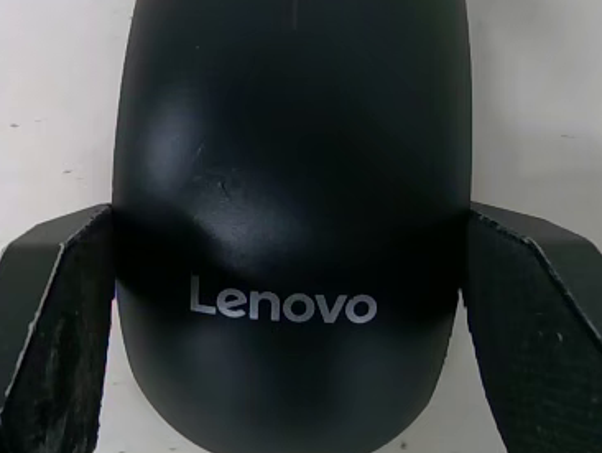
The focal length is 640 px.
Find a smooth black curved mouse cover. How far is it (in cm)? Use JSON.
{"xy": [293, 170], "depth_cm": 9.0}
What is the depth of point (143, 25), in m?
0.11
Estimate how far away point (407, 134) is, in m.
0.09
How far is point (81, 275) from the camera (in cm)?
8.3
